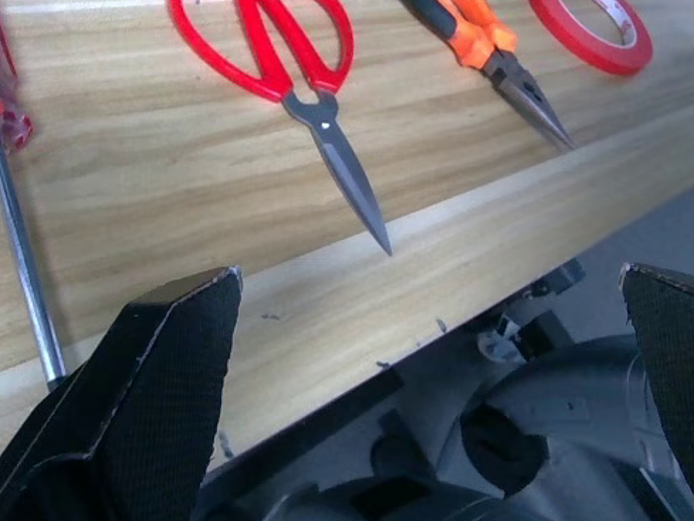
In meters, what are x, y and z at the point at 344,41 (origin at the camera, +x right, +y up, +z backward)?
(-0.002, 0.114, -0.288)

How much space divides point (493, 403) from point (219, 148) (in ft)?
1.386

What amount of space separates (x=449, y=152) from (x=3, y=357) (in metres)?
0.213

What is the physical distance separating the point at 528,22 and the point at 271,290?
298mm

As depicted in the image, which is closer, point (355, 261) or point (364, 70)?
point (355, 261)

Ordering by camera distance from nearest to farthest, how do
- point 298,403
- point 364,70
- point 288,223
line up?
point 298,403
point 288,223
point 364,70

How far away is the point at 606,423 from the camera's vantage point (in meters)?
0.422

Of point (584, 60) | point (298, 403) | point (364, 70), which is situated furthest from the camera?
point (584, 60)

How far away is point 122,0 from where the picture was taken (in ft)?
0.818

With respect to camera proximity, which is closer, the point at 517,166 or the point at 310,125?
the point at 310,125

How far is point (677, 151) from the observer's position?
15.25 inches

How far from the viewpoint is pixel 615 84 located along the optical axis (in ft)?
1.296

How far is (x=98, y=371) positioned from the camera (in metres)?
0.070

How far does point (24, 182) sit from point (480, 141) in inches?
8.55

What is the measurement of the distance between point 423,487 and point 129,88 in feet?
0.843

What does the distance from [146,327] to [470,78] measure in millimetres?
295

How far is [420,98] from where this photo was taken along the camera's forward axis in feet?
0.987

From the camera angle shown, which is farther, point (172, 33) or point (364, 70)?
point (364, 70)

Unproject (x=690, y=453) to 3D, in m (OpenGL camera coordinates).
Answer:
(0.051, -0.029, -0.081)

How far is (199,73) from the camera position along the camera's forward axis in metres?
0.248

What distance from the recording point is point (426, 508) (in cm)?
29.0

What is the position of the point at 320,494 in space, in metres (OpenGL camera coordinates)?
(-0.017, -0.153, -0.372)

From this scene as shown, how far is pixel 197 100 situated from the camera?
0.242 metres
